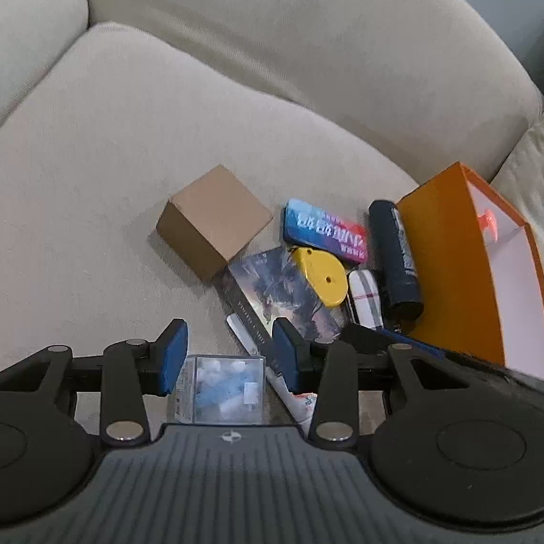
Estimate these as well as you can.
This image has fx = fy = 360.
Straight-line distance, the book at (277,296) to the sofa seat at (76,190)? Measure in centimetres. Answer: 17
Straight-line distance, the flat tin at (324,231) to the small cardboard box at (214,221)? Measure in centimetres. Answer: 13
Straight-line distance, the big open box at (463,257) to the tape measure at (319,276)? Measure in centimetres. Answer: 14
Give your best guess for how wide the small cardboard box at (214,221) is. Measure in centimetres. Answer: 7
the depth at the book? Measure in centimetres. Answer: 25
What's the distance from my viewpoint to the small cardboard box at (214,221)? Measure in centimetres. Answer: 23
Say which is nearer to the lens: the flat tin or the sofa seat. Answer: sofa seat
